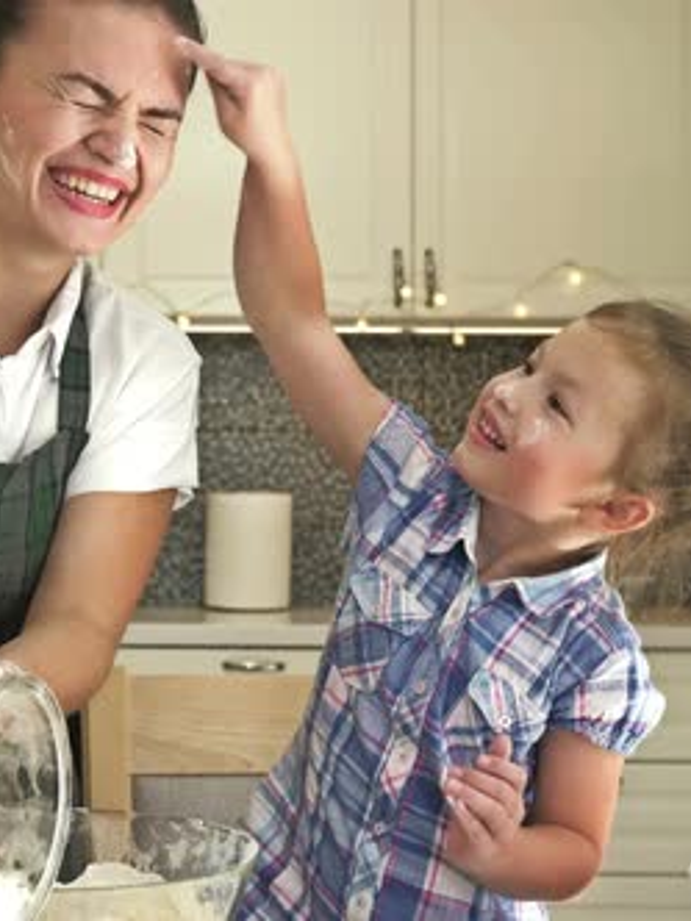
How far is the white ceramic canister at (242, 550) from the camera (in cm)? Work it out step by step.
Opposite edges: (247, 490), (247, 612)
True span ≈ 24.0 cm
Apparent span = 612 − 490 = 122 px
Focal length ≈ 1790 px
Depth = focal length × true span ÷ apparent span = 1790 × 24.0 ÷ 122 = 352.1 cm
